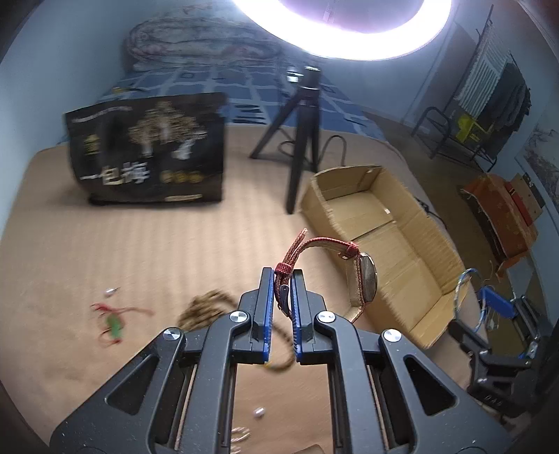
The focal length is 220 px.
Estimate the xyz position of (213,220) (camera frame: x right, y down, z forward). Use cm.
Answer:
(-8.8, -0.1, 27.8)

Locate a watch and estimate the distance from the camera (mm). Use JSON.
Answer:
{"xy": [365, 279], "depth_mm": 104}

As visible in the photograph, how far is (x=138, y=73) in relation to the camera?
62.0 cm

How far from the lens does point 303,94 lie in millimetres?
232

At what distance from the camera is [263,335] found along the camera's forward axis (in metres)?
0.072

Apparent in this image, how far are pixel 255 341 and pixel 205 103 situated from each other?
0.749 feet

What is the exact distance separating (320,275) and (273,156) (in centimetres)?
23.1

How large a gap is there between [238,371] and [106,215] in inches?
10.67

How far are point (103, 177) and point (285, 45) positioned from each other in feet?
3.024

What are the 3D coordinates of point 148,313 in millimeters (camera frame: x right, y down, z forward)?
(-144, 101, 187)

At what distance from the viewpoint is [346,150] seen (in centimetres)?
45.6

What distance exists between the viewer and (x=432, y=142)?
5.219 feet

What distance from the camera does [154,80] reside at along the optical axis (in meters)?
0.571

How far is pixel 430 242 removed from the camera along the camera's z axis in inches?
11.30

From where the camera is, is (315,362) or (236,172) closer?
(315,362)

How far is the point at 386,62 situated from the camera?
1204 millimetres

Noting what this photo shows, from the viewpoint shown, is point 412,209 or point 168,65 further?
point 168,65

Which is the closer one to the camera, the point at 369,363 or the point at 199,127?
the point at 369,363
